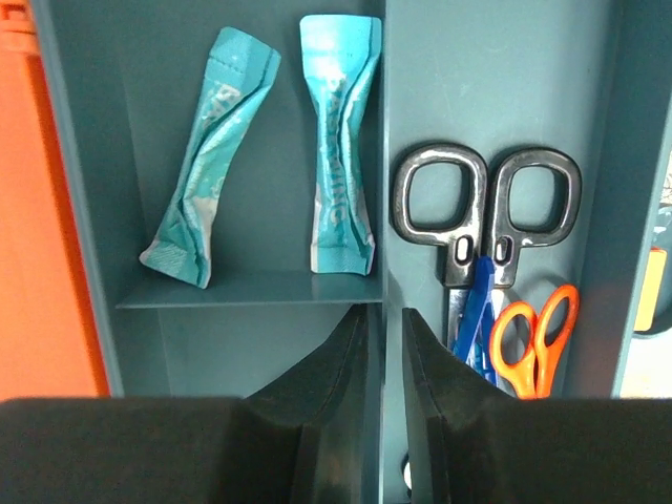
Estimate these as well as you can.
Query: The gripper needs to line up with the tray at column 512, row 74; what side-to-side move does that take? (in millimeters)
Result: 39 mm to the right, approximately.
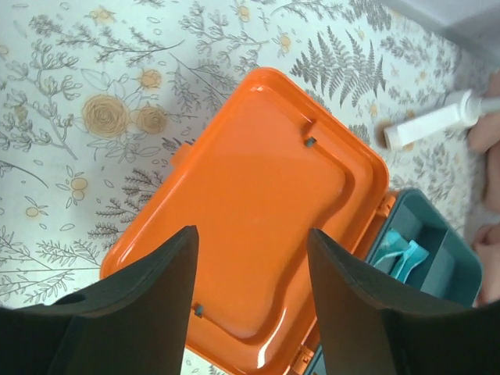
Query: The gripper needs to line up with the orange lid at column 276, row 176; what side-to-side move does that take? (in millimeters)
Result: 18 mm to the right, approximately.
